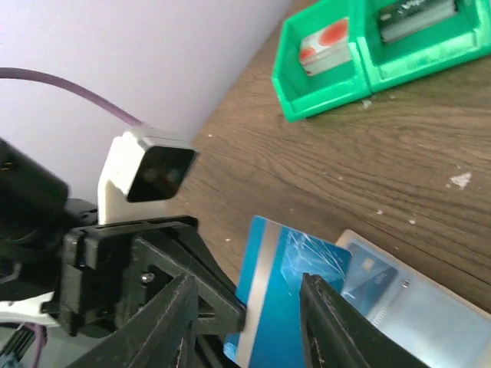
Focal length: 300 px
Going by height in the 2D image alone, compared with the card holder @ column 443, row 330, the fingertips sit higher.
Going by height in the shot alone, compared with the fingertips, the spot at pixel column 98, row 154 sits higher.
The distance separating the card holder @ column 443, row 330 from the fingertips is 21.7 cm.
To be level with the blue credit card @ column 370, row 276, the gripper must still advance 14.7 cm.
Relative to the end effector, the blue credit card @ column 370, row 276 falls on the right.
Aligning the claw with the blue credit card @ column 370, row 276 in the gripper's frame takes 11.6 cm to the right and 12.7 cm down.
